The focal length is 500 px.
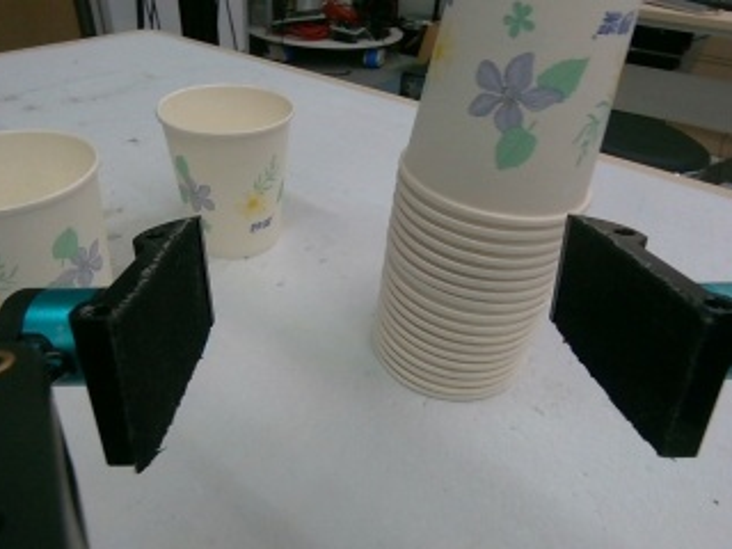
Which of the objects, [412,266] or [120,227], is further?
[120,227]

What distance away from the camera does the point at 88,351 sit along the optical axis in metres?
0.070

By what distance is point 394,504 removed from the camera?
18.0 centimetres

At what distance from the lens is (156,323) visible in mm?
83

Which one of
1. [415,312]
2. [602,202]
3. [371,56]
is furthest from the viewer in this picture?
[371,56]

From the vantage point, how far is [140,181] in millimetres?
345

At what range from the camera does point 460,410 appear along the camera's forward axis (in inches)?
8.49

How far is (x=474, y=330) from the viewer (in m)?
0.194

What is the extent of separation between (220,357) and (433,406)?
9.8 centimetres

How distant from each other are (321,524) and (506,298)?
0.104 m

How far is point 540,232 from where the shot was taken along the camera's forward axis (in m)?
0.168

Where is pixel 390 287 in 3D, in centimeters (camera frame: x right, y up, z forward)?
(1.0, -0.5, 21.1)

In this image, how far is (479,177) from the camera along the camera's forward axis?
162 millimetres

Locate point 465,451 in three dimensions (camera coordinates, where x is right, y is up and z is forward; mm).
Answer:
(40, -71, 200)

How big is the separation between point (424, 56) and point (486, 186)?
108.77 inches

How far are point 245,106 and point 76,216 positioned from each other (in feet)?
0.425

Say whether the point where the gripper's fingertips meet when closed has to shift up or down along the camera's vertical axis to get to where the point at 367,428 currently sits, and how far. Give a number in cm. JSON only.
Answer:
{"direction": "down", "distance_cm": 5.5}

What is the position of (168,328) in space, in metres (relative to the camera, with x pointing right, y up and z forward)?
(-0.035, -0.010, 0.087)

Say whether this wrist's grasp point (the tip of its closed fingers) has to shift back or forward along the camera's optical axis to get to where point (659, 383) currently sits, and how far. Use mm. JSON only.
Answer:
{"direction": "back", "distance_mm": 33}

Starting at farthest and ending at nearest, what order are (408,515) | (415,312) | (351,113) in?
(351,113) > (415,312) > (408,515)

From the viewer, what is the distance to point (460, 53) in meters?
0.154

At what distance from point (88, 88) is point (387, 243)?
1.445ft

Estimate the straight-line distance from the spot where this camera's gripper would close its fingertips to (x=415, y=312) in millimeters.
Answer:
93

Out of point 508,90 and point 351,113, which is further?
point 351,113

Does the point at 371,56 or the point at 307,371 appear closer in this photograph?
the point at 307,371

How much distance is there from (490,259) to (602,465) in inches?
3.95

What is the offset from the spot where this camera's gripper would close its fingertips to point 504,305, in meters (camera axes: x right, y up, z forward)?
(0.048, -0.003, 0.074)
